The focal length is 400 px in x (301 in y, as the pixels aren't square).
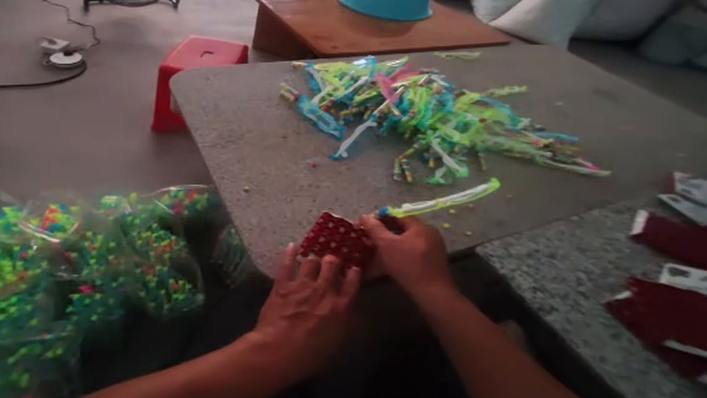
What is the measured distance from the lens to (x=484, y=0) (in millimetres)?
2701

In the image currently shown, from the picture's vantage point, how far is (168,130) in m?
1.205

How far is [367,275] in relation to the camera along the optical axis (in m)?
0.574

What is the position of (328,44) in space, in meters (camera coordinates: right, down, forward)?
(-0.058, -0.529, 0.965)

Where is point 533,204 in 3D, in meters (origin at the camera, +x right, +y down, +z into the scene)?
(0.288, 0.003, 0.765)

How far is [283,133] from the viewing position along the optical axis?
69.0 centimetres

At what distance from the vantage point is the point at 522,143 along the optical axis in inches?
33.30

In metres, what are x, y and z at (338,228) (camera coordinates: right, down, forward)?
(-0.025, 0.052, 0.592)

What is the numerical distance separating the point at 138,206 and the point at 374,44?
853 millimetres

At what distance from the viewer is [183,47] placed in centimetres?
110.6

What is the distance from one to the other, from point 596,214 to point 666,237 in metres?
0.103

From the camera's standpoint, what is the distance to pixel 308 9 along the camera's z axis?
1.082 metres

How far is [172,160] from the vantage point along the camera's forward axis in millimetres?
1169

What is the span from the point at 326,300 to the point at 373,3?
1.230 m

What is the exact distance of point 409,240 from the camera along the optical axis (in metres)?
0.484
